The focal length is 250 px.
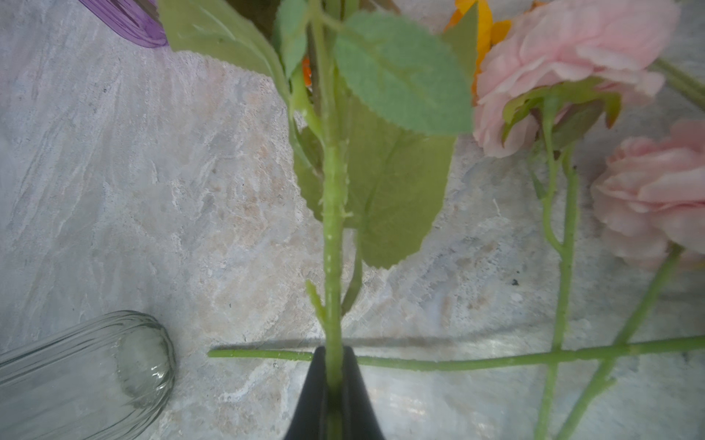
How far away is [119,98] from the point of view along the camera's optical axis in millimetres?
289

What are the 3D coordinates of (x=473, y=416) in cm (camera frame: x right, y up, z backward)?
(8.8, -11.5, -15.3)

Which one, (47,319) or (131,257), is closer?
(131,257)

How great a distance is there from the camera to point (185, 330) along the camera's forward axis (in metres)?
0.233

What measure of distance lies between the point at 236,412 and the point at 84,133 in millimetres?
355

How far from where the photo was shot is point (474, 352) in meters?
0.156

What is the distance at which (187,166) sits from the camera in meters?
0.247

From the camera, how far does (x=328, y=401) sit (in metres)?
0.066

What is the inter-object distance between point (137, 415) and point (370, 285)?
0.883 ft

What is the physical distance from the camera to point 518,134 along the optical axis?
14.7 centimetres

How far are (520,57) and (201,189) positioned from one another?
0.825ft

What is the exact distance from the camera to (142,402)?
24.3 cm

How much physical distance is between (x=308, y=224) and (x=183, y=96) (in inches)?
7.48

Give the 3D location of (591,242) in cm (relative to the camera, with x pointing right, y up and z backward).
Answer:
(14.7, -1.2, -14.0)

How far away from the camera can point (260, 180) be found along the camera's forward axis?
0.713 feet

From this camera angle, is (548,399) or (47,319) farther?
(47,319)

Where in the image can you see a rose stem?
(332,229)

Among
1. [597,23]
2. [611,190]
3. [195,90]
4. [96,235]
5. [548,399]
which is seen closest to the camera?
[597,23]
